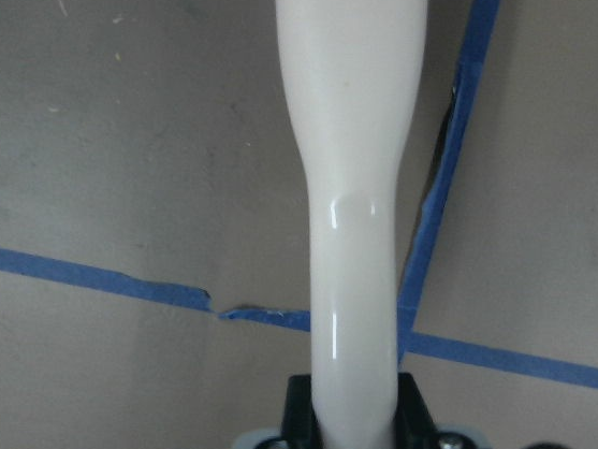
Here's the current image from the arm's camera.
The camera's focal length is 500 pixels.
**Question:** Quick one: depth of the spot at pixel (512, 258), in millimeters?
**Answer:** 205 millimeters

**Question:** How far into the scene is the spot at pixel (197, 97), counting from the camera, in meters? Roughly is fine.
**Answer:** 0.19 meters

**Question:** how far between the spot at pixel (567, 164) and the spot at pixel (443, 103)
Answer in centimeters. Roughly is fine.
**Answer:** 6 centimeters

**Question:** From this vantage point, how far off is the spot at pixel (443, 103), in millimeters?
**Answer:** 190 millimeters

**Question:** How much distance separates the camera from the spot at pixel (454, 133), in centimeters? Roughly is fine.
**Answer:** 19 centimeters

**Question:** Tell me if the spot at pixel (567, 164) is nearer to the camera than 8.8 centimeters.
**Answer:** no

